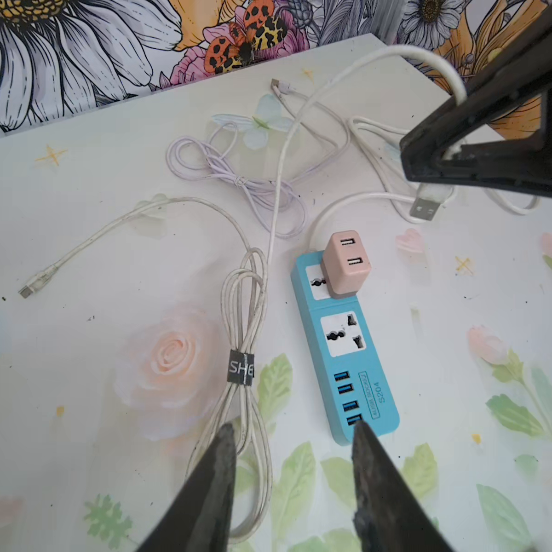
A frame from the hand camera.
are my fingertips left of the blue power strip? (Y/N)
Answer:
Y
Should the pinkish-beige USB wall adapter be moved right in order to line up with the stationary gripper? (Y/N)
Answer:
N
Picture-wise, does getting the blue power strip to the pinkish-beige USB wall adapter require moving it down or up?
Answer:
up
